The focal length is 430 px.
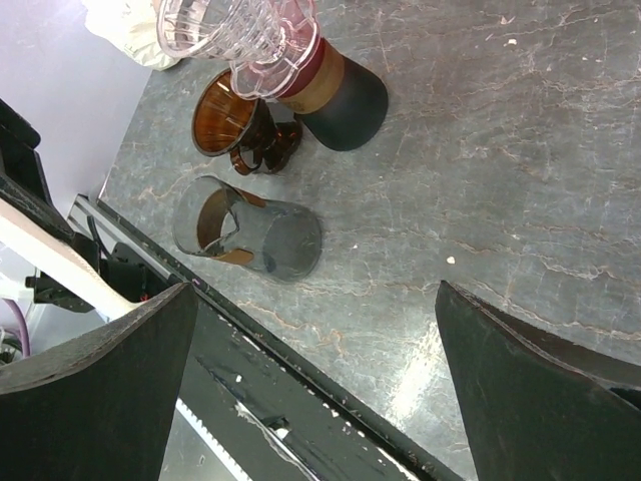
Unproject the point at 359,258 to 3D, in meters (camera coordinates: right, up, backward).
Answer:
(0.038, -0.017, -0.427)

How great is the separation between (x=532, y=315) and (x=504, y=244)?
6.0 cm

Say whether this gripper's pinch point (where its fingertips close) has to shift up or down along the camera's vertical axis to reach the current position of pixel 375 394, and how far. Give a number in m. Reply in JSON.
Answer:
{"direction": "down", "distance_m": 0.120}

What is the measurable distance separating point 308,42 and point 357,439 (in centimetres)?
33.9

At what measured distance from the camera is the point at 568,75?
1.144ft

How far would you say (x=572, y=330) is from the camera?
309 millimetres

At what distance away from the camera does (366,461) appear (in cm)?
37.4

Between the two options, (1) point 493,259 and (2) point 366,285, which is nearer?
(1) point 493,259

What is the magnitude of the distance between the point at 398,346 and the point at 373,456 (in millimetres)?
97

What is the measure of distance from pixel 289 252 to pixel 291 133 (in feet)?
0.520

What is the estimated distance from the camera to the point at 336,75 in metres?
0.384

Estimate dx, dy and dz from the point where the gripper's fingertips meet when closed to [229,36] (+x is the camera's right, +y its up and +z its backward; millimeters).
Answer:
(-61, 160, -151)

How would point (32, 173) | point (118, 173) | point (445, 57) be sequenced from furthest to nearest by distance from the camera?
point (118, 173)
point (445, 57)
point (32, 173)

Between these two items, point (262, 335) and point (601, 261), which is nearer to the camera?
point (601, 261)

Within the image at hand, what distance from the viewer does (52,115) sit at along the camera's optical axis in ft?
2.395

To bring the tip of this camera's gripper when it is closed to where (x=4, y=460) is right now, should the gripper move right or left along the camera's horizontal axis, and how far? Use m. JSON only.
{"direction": "left", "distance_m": 0.043}

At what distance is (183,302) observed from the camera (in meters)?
0.135

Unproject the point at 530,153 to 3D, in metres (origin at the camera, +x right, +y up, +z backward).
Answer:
(0.172, 0.071, -0.353)

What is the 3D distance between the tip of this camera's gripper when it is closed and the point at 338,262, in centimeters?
29.0

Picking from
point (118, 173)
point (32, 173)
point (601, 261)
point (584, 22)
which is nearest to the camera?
point (32, 173)

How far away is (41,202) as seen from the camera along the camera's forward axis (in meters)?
0.186

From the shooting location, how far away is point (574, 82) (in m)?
0.345

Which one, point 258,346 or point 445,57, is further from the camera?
point 258,346

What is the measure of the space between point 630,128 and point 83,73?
79.1cm

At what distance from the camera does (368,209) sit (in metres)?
0.432

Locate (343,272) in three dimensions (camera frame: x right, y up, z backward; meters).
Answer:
(0.023, -0.032, -0.433)

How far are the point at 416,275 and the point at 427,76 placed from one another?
7.79 inches
